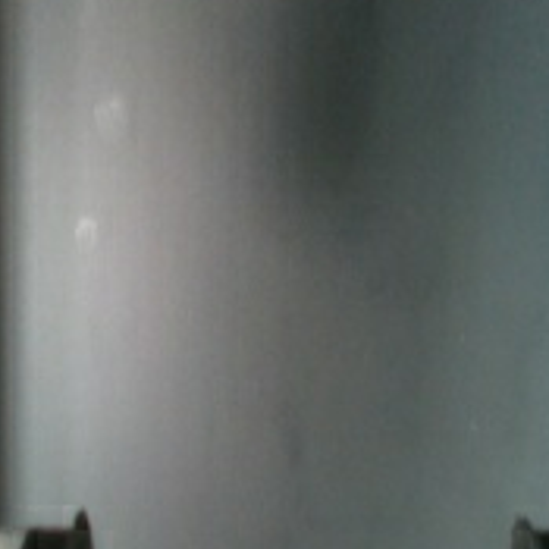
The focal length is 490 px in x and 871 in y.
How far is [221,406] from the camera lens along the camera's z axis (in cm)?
14.4

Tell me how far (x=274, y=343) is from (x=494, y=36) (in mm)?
69

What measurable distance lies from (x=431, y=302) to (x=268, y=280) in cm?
4.3

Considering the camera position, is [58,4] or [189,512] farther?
[189,512]

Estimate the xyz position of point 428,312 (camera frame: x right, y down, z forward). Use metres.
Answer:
(0.041, 0.006, 0.131)

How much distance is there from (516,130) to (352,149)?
39mm

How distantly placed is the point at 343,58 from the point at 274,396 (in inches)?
2.19

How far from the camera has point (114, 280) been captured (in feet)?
0.460

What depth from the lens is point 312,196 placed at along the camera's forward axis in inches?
5.10

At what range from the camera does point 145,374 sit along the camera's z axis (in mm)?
145

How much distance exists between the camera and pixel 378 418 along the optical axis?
0.456ft

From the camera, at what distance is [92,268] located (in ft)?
0.460

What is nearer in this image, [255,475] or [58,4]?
[58,4]

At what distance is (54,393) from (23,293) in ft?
0.063

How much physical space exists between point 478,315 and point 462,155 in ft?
0.080

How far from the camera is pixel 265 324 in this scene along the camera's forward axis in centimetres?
13.8

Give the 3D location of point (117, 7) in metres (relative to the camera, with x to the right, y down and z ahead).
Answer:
(-0.039, -0.038, 0.125)

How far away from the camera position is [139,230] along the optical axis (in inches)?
5.37

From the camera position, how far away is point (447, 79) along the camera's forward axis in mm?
120

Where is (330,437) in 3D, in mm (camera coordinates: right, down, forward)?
(16, 26, 142)

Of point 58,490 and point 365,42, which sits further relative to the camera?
point 58,490
